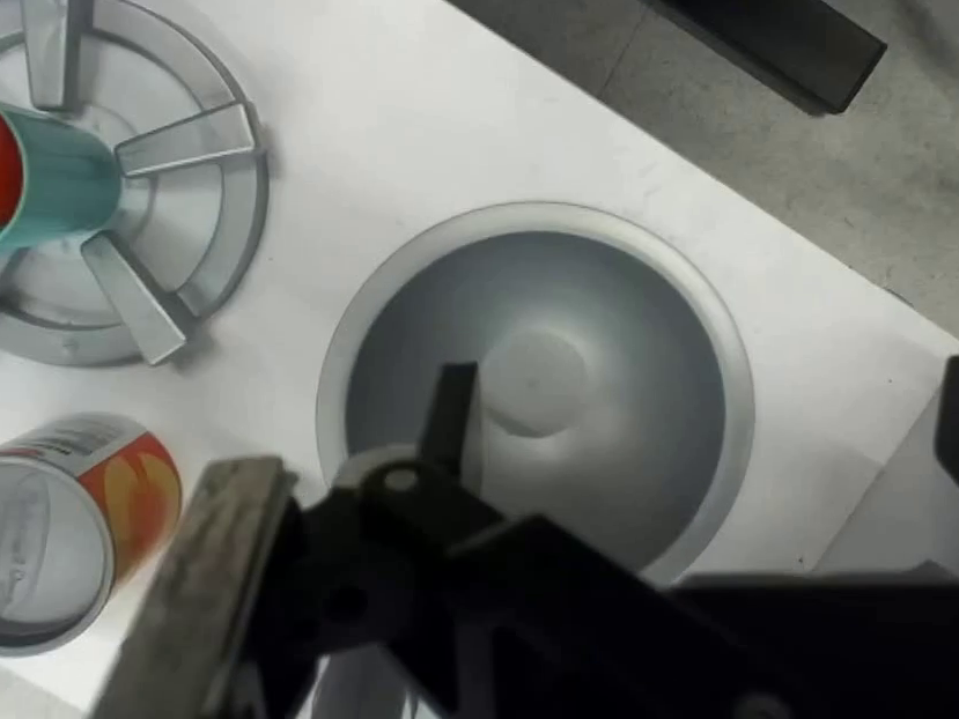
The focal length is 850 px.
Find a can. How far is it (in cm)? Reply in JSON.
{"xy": [14, 545], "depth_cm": 27.5}
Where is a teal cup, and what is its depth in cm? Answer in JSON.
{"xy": [72, 170], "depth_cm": 27.0}
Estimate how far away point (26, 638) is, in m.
0.273
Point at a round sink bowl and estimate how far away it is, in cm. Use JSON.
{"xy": [631, 385], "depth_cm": 34.4}
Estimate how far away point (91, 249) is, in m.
0.295
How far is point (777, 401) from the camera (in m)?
0.347
